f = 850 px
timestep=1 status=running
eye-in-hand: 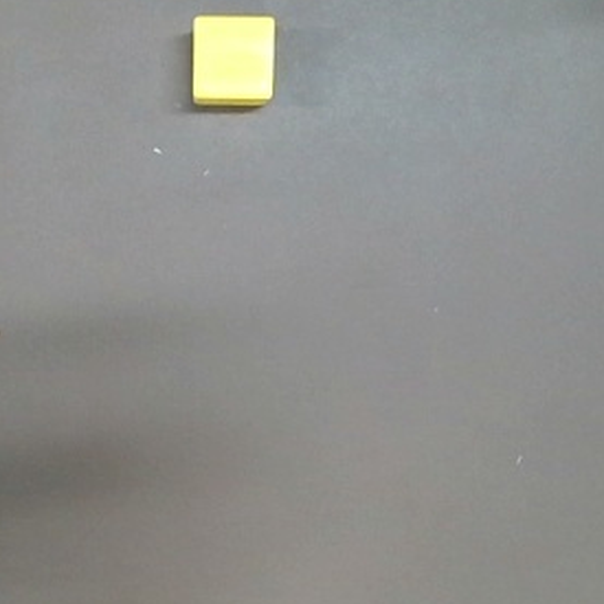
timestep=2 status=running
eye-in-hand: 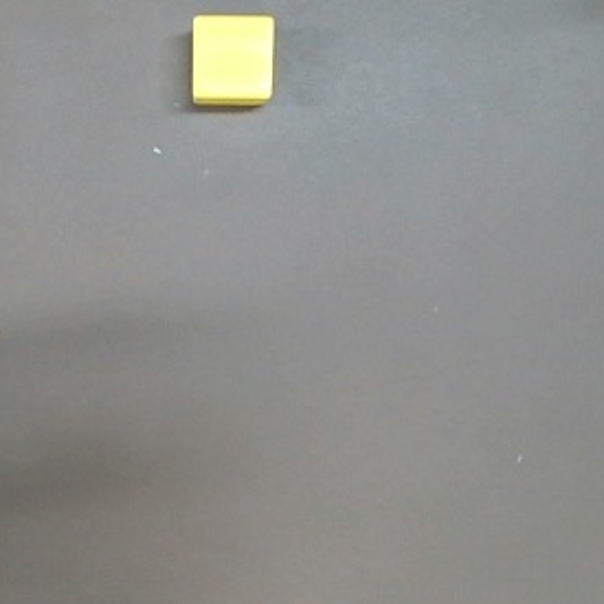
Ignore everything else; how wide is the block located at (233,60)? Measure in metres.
0.052
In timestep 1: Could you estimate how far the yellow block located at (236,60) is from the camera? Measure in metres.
0.525
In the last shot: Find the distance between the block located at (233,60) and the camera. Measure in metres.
0.525
